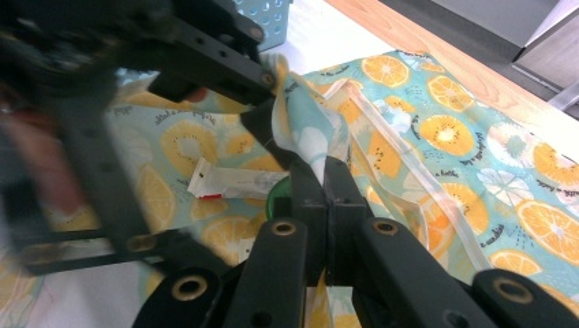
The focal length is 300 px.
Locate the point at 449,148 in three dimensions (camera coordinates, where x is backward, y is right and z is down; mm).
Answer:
(-257, 140, -13)

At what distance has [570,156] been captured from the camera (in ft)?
0.969

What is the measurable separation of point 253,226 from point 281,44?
225 mm

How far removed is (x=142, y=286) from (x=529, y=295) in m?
0.208

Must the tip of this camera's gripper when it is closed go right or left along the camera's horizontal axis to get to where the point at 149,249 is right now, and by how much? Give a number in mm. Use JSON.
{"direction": "left", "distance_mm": 51}

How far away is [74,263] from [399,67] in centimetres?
32.4

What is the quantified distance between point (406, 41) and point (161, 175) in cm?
34.9

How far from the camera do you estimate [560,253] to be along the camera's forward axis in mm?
205

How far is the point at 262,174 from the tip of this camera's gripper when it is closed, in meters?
0.119

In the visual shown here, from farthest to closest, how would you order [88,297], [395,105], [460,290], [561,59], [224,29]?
[561,59]
[395,105]
[88,297]
[224,29]
[460,290]

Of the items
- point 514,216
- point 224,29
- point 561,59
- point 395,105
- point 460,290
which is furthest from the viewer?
point 561,59

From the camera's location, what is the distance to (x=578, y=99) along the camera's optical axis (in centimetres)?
118.0

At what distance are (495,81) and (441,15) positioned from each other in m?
1.471

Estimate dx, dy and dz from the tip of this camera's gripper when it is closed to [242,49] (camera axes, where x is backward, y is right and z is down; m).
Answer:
(-0.012, -0.028, -0.054)

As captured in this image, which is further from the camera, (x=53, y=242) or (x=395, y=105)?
(x=395, y=105)

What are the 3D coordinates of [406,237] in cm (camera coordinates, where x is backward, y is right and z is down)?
(-6.8, 2.7, 1.7)

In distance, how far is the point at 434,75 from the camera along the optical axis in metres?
0.315

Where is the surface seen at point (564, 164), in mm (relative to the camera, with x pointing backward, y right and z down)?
(-249, 233, 1)

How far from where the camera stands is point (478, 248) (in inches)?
7.83

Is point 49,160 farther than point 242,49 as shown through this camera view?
No

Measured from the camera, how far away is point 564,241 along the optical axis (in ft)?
0.689

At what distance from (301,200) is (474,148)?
238mm

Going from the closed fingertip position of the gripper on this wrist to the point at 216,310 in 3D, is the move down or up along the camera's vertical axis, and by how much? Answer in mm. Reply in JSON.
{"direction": "down", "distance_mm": 20}

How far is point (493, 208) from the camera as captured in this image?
22.0 cm

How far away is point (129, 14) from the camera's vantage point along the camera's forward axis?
0.094m

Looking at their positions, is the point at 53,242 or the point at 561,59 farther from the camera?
the point at 561,59

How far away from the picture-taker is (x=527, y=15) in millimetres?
1266
